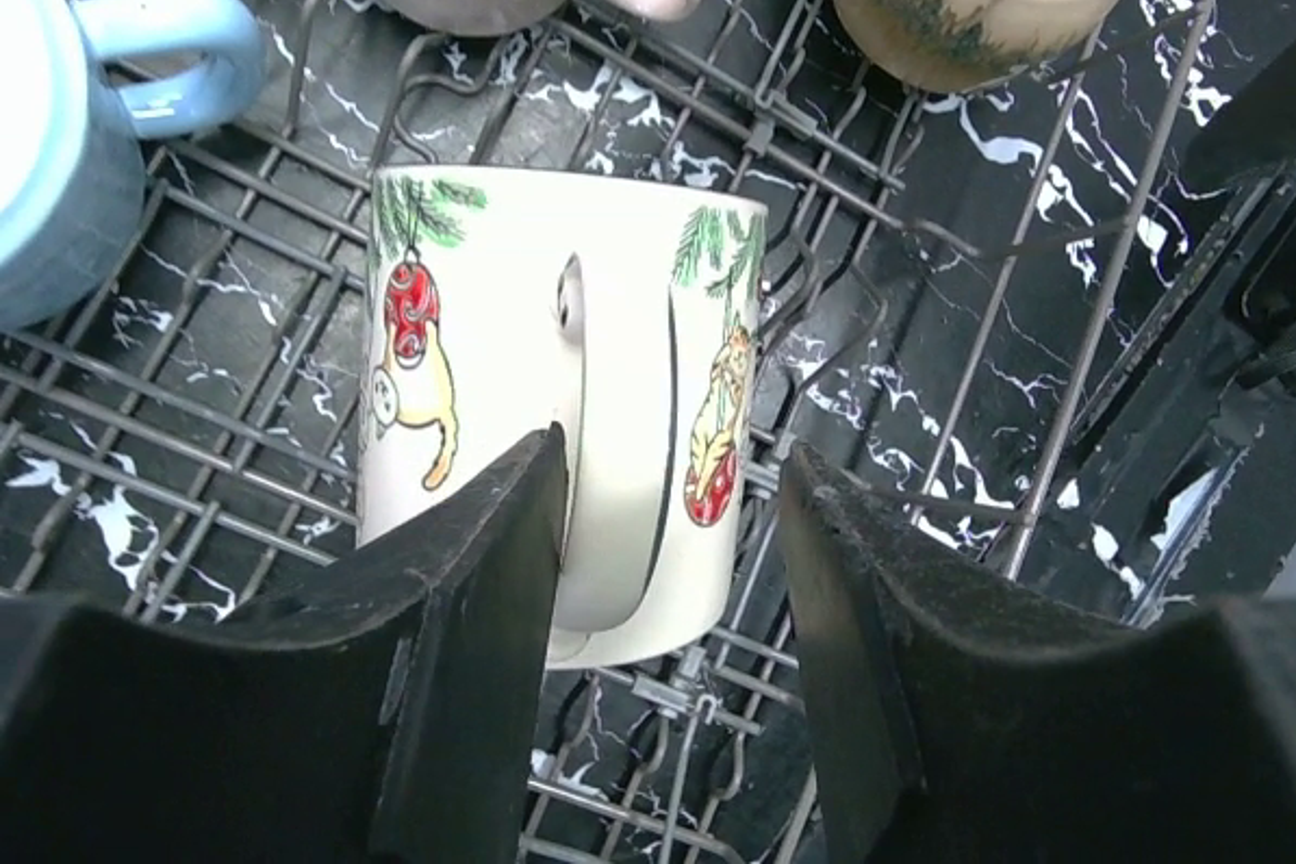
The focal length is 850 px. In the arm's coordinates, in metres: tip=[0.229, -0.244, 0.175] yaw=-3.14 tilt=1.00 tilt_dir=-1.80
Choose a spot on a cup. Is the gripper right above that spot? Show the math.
Cup: at (587, 305)
Spot straight below the gripper: (634, 453)
Gap right in the image ≈ -0.009 m
Gap up in the image ≈ 0.029 m
Image right, in the arm's axes = (cos(yaw), sin(yaw)) = (cos(-3.14), sin(-3.14)) = (-1.000, -0.002)
Image up, in the arm's axes = (-sin(yaw), cos(yaw)) = (0.002, -1.000)
Move = gap right × image right + gap up × image up = -0.009 × (-1.000, -0.002) + 0.029 × (0.002, -1.000) = (0.009, -0.029) m
Goal = tip + move = (0.229, -0.244) + (0.009, -0.029) = (0.238, -0.273) m
Distance to move = √(0.009² + (-0.029)²) = 0.030 m
Lined up (within 0.02 m)? 0.030 ≥ 0.02, so no
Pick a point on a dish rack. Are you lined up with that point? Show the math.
Dish rack: at (181, 413)
Spot straight below the gripper: (634, 453)
Gap right in the image ≈ -0.108 m
Gap up in the image ≈ 0.009 m
Image right, in the arm's axes = (cos(yaw), sin(yaw)) = (cos(-3.14), sin(-3.14)) = (-1.000, -0.002)
Image up, in the arm's axes = (-sin(yaw), cos(yaw)) = (0.002, -1.000)
Move = gap right × image right + gap up × image up = -0.108 × (-1.000, -0.002) + 0.009 × (0.002, -1.000) = (0.108, -0.009) m
Goal = tip + move = (0.229, -0.244) + (0.108, -0.009) = (0.337, -0.253) m
Distance to move = √(0.108² + (-0.009)²) = 0.108 m
Lined up (within 0.02 m)? 0.108 ≥ 0.02, so no
